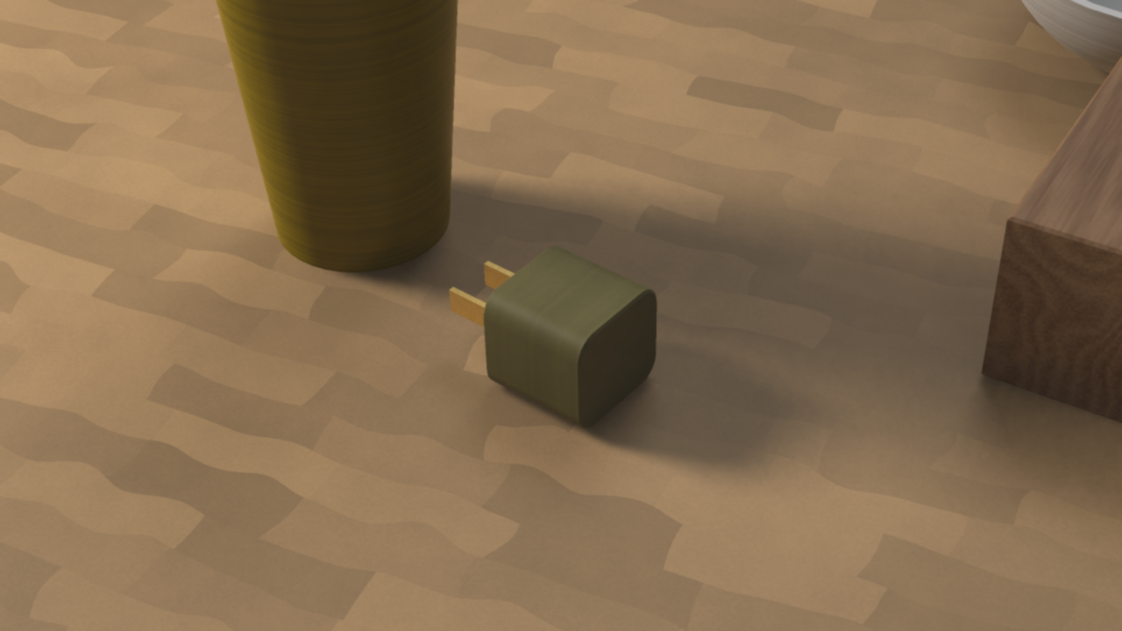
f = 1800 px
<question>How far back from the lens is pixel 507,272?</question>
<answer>431 mm.</answer>
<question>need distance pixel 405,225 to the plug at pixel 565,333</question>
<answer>74 mm.</answer>
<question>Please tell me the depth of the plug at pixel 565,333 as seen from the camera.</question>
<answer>398 mm.</answer>
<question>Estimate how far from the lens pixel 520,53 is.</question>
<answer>542 mm.</answer>
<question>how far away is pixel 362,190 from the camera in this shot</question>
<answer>441 mm.</answer>
